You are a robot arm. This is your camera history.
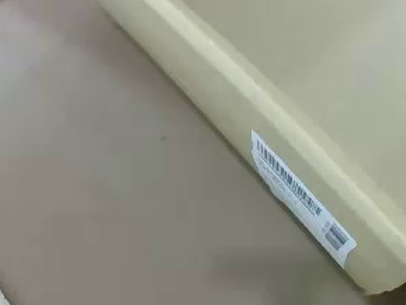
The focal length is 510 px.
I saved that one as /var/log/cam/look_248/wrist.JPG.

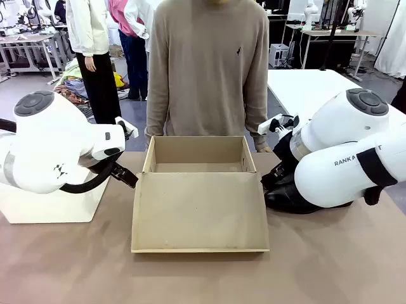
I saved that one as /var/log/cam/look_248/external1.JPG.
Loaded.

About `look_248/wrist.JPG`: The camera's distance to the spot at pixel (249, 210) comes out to 25.6 centimeters.
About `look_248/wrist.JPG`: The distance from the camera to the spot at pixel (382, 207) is 12.4 centimeters.
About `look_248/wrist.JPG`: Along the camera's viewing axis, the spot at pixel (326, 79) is 26.7 centimeters out.
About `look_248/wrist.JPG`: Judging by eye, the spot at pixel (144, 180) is 27.2 centimeters from the camera.
